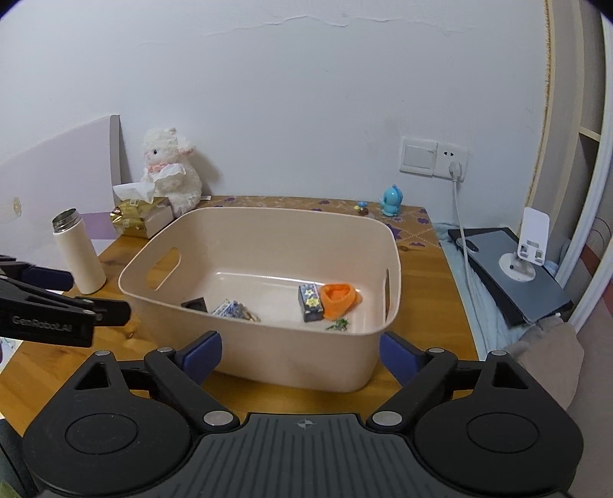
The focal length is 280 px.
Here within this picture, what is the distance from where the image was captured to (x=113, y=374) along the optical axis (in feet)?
0.217

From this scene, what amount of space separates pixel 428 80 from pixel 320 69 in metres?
0.244

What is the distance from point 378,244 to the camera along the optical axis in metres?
0.356

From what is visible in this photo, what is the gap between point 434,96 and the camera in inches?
20.24

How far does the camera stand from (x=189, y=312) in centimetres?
23.0

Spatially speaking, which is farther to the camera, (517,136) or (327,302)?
(517,136)

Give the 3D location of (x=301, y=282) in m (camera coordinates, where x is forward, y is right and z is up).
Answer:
(0.433, 0.000, -0.021)

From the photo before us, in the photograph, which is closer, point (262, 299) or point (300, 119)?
point (262, 299)

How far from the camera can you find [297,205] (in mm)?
680

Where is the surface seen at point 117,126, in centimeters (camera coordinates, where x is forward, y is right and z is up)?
(64.2, -54.5, 42.1)

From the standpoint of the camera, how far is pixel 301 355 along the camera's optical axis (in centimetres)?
23.4

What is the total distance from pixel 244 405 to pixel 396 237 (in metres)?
0.424

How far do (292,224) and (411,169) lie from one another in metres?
0.408

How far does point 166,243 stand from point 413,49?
0.629 m

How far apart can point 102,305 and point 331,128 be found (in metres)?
0.606

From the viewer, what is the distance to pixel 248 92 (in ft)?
1.895

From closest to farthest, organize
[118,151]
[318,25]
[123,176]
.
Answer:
[318,25] < [118,151] < [123,176]

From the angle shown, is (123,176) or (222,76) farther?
(123,176)

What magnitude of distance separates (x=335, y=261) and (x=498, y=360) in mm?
333

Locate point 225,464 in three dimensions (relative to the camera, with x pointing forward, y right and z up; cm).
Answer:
(4.3, -1.4, -3.6)

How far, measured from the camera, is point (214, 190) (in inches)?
29.43

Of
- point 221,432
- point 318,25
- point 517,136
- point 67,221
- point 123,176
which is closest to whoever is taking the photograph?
point 221,432

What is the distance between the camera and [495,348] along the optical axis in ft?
1.386
